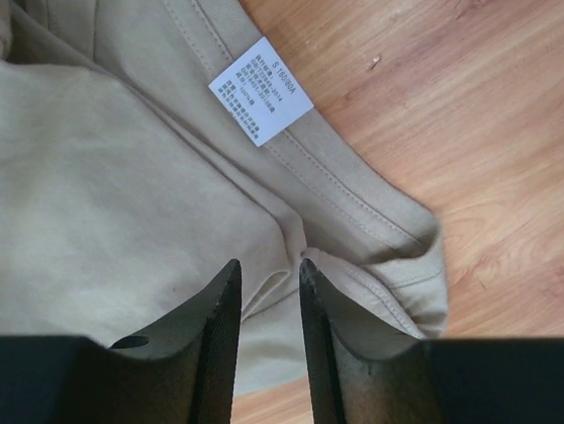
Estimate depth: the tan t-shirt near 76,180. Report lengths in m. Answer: about 0.17 metres
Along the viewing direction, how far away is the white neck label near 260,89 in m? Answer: about 0.15 metres
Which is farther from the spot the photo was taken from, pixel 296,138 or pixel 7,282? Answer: pixel 7,282
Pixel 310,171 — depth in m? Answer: about 0.17 metres
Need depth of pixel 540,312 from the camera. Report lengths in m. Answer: about 0.20 metres
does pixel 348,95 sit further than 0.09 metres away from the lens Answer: yes
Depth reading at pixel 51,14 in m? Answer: about 0.15 metres
